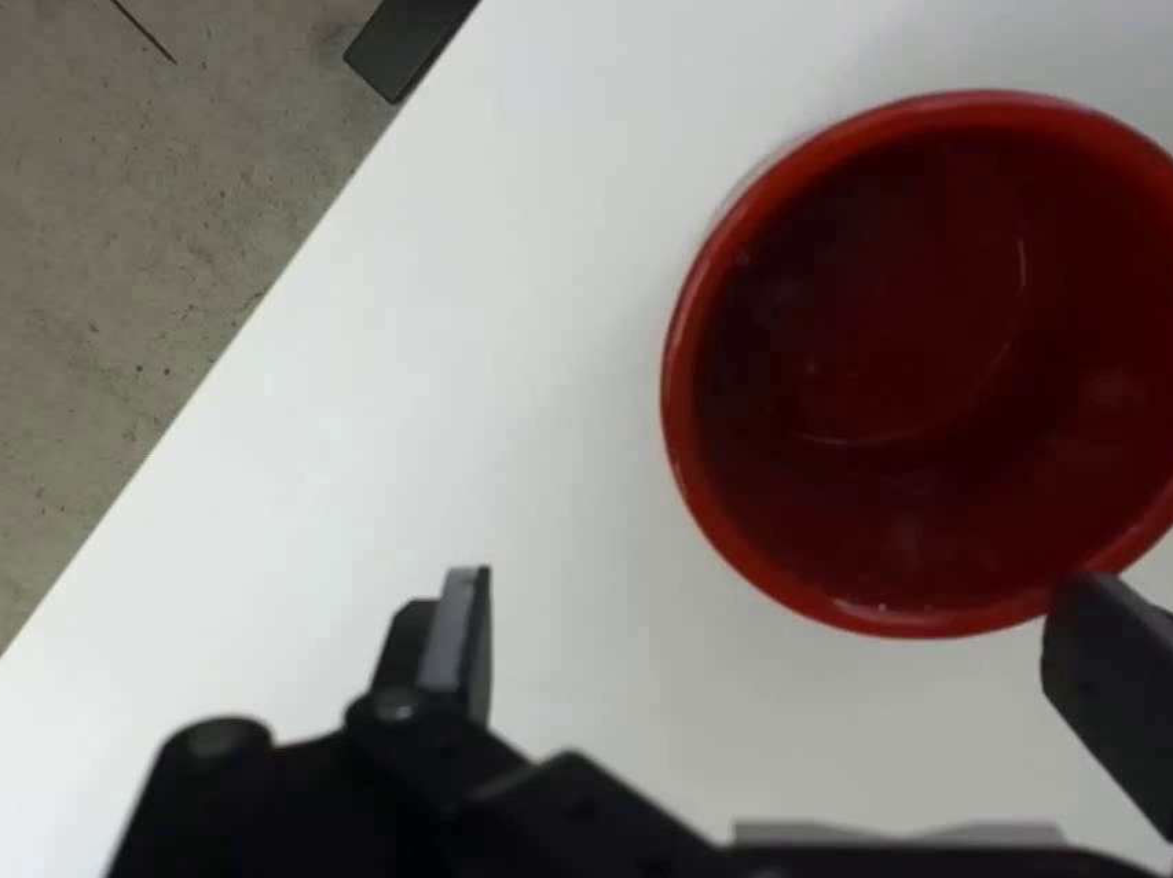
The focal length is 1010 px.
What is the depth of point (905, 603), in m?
0.180
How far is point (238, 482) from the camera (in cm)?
27.3
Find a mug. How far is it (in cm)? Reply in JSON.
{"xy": [956, 357], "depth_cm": 23.2}
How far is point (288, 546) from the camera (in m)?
0.278
